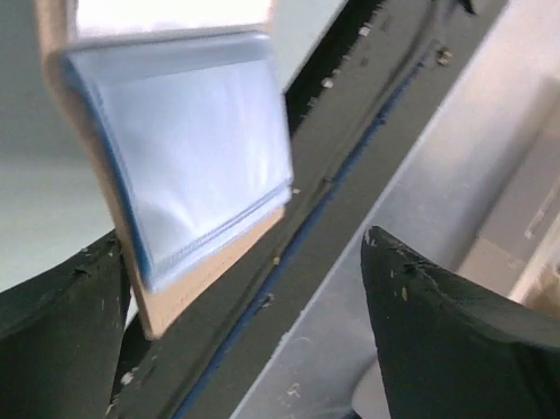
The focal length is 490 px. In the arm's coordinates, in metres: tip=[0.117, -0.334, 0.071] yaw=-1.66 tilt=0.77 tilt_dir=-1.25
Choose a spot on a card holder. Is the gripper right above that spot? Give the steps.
Card holder: at (179, 92)
Where the gripper would land: (215, 211)
Error right in the image ~ 0.001 m
Error up in the image ~ 0.037 m
Image right, in the arm's axes = (cos(yaw), sin(yaw)) = (cos(-1.66), sin(-1.66)) = (-0.089, -0.996)
Image up, in the arm's axes = (-sin(yaw), cos(yaw)) = (0.996, -0.089)
Move = error right * image right + error up * image up = 0.001 * (-0.089, -0.996) + 0.037 * (0.996, -0.089) = (0.037, -0.004) m
Target = tip + move = (0.117, -0.334) + (0.037, -0.004) = (0.154, -0.338) m
Length of the move = sqrt(0.037**2 + (-0.004)**2) = 0.037 m
Lined up (within 0.02 m)? 0.037 >= 0.02, so no
